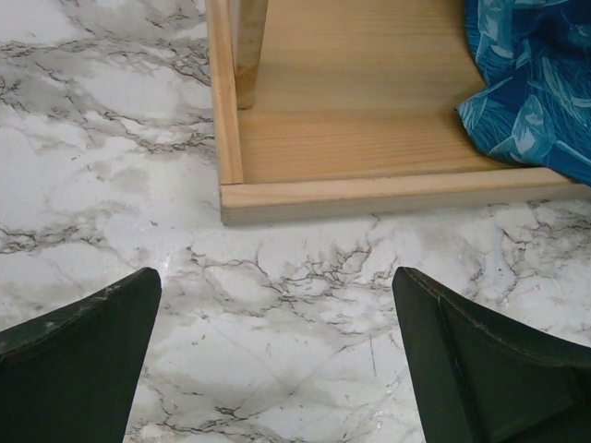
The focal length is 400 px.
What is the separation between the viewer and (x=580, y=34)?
34.0 cm

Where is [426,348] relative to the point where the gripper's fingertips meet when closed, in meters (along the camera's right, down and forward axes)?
(0.044, 0.016, -0.034)

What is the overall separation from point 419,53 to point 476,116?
0.286 ft

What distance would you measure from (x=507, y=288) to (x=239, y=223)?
0.785 ft

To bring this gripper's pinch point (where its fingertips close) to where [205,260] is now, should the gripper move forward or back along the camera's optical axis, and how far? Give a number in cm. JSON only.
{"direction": "forward", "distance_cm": 15.8}

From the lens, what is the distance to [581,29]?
1.106 ft

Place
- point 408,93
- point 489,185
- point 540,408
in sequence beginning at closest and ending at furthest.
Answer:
point 540,408
point 489,185
point 408,93

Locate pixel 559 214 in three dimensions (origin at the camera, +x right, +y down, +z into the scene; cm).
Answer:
(25.0, -0.6, 37.3)

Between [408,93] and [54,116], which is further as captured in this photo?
[408,93]

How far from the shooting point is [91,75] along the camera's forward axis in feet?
1.070

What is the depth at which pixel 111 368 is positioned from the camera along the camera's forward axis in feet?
0.352

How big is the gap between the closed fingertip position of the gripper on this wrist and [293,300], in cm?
16.8

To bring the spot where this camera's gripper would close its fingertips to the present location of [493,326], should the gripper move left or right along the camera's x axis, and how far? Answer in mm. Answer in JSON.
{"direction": "right", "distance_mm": 51}

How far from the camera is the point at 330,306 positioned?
316 millimetres

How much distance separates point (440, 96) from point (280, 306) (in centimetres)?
24.5

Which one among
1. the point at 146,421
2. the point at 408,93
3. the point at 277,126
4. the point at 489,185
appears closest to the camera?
the point at 146,421

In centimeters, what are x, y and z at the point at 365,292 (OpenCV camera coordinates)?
(5.7, 5.8, 32.3)

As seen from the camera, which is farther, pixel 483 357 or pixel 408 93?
pixel 408 93

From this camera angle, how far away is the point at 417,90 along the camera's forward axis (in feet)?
1.216

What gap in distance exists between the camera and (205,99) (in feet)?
1.109

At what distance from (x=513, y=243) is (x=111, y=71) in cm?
38.0

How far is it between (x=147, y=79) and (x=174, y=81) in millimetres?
22

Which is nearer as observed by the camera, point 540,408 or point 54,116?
point 540,408

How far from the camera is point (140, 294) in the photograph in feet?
0.421

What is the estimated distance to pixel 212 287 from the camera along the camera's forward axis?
0.997 ft

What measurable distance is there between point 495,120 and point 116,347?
33.8 cm

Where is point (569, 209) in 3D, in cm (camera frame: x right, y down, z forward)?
(26.2, -1.2, 37.6)
